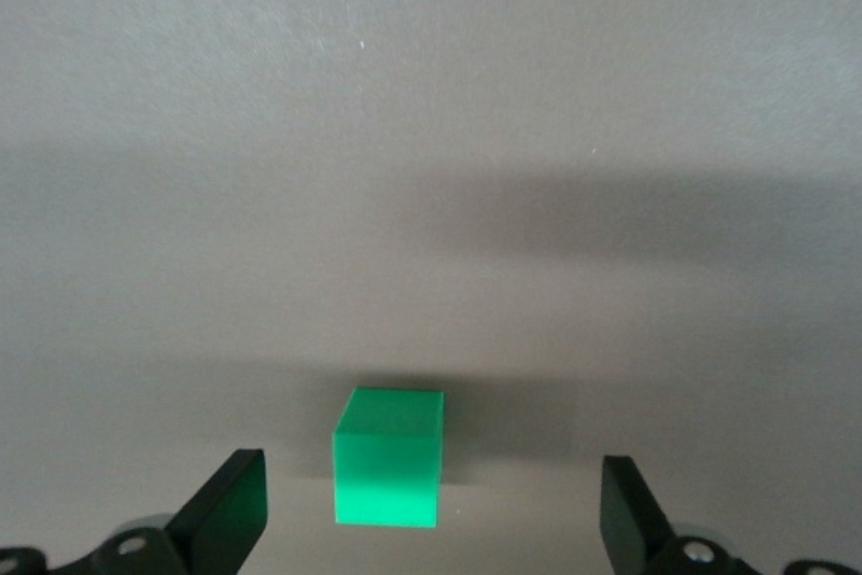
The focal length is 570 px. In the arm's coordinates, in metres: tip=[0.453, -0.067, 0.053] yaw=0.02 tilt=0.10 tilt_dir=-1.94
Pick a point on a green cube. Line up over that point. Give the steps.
Green cube: pixel (388, 457)
Where the gripper would land: (440, 455)
Gap right in the picture ≈ -0.017 m
Gap up in the picture ≈ -0.001 m
Picture right, in the arm's axes = (cos(yaw), sin(yaw)) = (cos(0.02), sin(0.02)) = (1.000, 0.020)
Picture up, in the arm's axes = (-sin(yaw), cos(yaw)) = (-0.020, 1.000)
Move = gap right * picture right + gap up * picture up = -0.017 * (1.000, 0.020) + (-0.001) * (-0.020, 1.000) = (-0.017, -0.001) m
Target = tip + move = (0.453, -0.067) + (-0.017, -0.001) = (0.436, -0.068) m
Distance to move = sqrt((-0.017)^2 + (-0.001)^2) = 0.017 m
Lined up before moving (within 0.02 m)? 0.017 < 0.02, so yes
